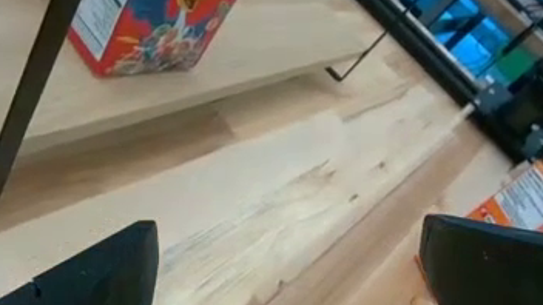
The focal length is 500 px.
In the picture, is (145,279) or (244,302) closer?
(145,279)

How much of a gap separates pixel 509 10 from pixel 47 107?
56.20 inches

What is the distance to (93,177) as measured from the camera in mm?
261

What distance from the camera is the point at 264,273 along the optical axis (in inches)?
11.70

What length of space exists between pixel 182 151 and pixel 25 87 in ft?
0.499

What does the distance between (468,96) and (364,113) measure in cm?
25.0

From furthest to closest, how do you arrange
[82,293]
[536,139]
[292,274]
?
[536,139] > [292,274] > [82,293]

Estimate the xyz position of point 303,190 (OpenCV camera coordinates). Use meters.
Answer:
(0.022, 0.028, 0.371)

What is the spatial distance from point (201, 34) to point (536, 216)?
0.807 feet

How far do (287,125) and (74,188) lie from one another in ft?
0.647

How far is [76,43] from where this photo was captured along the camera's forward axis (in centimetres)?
23.8

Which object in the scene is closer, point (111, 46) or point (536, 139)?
point (111, 46)

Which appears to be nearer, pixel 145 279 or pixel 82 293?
pixel 82 293

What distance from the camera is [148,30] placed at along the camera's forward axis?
233 mm

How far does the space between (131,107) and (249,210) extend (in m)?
0.114

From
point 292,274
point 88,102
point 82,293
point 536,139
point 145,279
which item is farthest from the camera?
point 536,139

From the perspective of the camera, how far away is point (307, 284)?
12.39 inches

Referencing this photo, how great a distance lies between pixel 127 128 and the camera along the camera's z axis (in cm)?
29.7

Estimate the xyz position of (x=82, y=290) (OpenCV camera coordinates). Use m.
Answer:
(-0.027, 0.020, 0.070)

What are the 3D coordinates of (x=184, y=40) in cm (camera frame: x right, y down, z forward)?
(-4.6, -5.9, 26.0)

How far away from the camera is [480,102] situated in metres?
0.694

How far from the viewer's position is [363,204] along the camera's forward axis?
16.17 inches

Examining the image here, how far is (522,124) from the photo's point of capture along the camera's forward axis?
2.225ft
